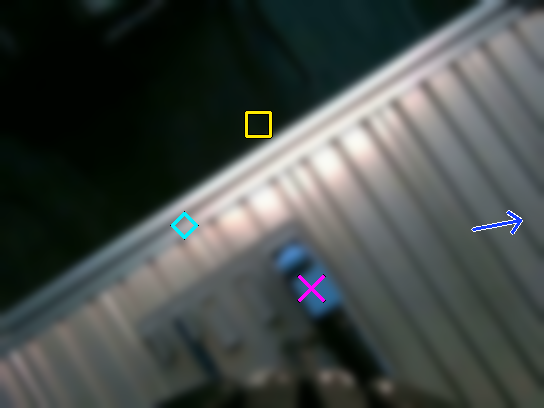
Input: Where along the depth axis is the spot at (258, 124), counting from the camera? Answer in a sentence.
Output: From the viewpoint of this photo, the spot at (258, 124) is 1.126 meters away.
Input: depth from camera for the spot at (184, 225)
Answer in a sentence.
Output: The estimated depth of the spot at (184, 225) from the camera is 0.363 meters.
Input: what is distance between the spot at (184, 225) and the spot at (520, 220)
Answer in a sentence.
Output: Measured in 3D, the distance from the spot at (184, 225) to the spot at (520, 220) is 0.360 meters.
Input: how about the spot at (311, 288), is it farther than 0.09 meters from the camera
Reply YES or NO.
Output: YES.
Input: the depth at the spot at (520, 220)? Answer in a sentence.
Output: From the lens, the spot at (520, 220) is about 0.356 meters away.
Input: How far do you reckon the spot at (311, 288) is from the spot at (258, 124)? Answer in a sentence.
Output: A string stretched from the spot at (311, 288) to the spot at (258, 124) would measure 0.979 meters.
